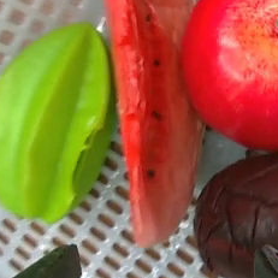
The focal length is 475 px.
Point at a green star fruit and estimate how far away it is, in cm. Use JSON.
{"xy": [45, 123], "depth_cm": 20.6}
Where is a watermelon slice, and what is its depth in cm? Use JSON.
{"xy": [147, 70], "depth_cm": 18.7}
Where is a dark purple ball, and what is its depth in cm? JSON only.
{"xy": [273, 210], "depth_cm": 18.5}
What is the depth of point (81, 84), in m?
0.212
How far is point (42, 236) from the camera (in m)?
0.274
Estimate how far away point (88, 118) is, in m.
0.213
